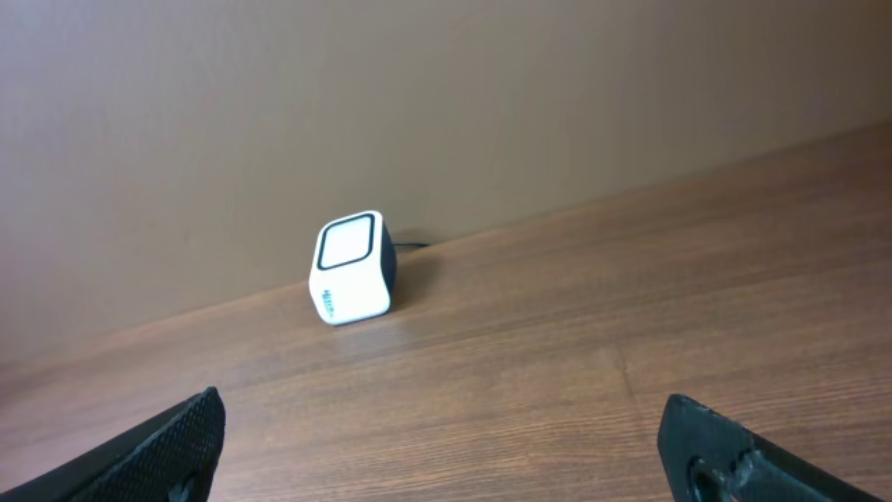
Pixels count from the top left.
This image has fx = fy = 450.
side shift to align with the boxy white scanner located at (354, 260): left: 102 mm
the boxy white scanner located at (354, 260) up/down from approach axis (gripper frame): down: 153 mm
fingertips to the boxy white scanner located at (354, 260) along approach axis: 391 mm
